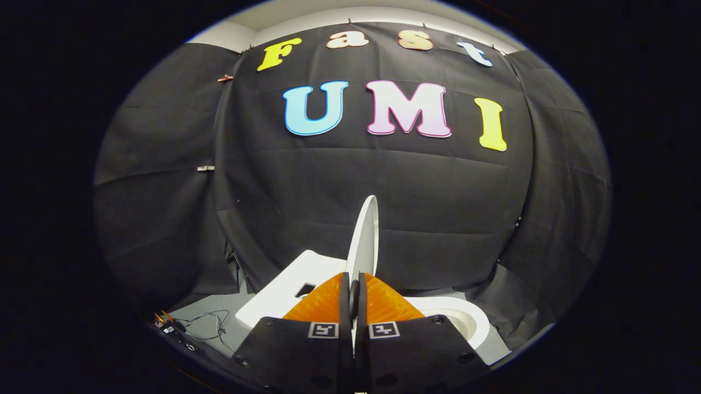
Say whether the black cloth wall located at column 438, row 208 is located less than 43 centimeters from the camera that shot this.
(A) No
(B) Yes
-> (A) No
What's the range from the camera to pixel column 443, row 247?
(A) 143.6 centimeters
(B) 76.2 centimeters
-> (B) 76.2 centimeters
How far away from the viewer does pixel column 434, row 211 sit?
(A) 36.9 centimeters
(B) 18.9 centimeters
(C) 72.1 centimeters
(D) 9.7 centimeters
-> (C) 72.1 centimeters
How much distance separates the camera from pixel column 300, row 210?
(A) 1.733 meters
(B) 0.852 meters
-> (B) 0.852 meters
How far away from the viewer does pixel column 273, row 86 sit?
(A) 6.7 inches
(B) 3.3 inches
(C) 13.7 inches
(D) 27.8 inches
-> (D) 27.8 inches
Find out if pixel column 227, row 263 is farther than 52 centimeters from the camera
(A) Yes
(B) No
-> (A) Yes
